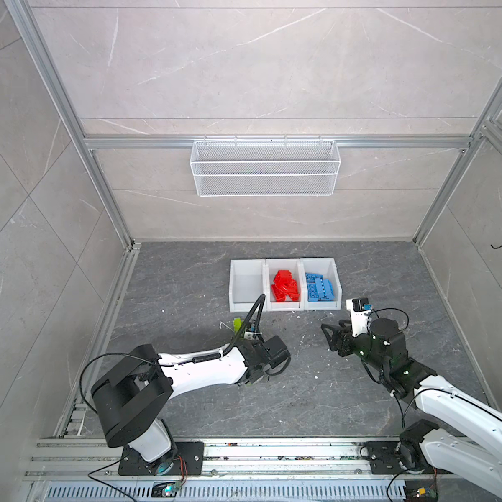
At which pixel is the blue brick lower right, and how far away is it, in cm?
(320, 289), 101.3 cm
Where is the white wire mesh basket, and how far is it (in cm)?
(306, 171), 90.3 cm
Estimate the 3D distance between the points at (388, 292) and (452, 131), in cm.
54.2
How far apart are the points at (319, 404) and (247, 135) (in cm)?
80.9
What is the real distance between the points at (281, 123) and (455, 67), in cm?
47.5
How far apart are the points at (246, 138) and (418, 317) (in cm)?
80.1
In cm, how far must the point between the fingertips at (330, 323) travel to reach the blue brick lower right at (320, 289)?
18.9
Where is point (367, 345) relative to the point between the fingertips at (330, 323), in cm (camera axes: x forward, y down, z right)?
-12.9, 2.7, 5.7
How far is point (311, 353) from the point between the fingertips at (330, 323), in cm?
14.5
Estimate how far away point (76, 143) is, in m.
0.916
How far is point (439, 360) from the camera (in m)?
0.919
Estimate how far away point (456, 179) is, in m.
1.029
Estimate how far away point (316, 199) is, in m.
1.116
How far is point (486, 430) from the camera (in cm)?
47.0
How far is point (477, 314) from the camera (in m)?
0.966
